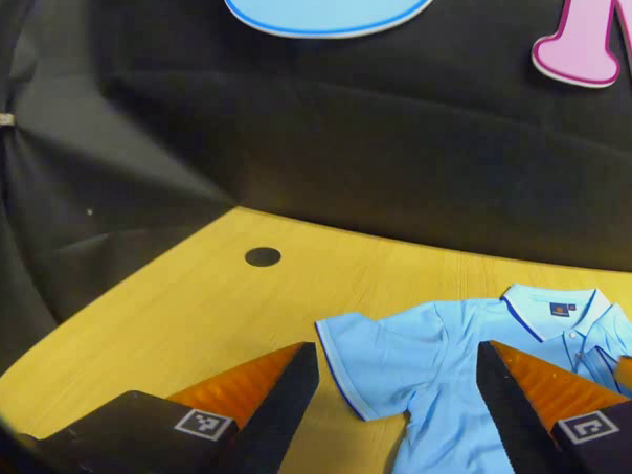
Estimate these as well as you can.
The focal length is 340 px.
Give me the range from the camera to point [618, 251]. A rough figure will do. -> 38 centimetres.
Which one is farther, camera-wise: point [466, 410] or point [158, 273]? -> Point [158, 273].
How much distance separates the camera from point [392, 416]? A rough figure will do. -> 25 centimetres.
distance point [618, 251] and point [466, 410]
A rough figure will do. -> 40 centimetres.
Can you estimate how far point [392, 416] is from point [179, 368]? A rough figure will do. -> 20 centimetres.
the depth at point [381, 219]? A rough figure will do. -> 50 centimetres.
